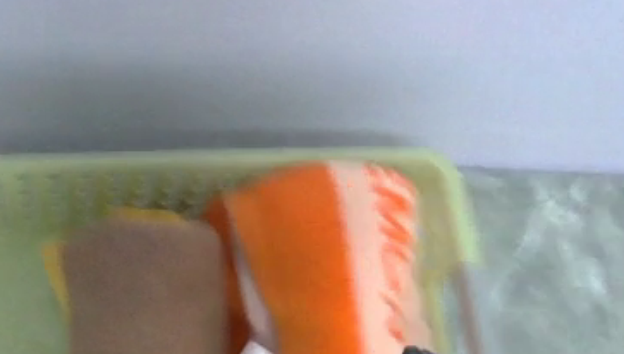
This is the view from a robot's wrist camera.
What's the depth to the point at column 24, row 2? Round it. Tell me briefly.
The camera sees the point at column 24, row 2 at a depth of 33 centimetres.
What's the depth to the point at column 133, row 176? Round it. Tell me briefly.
The camera sees the point at column 133, row 176 at a depth of 36 centimetres.
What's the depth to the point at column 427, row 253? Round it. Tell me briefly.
The camera sees the point at column 427, row 253 at a depth of 39 centimetres.
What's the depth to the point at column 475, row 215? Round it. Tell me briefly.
The camera sees the point at column 475, row 215 at a depth of 49 centimetres.
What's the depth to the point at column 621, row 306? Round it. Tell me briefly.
The camera sees the point at column 621, row 306 at a depth of 49 centimetres.
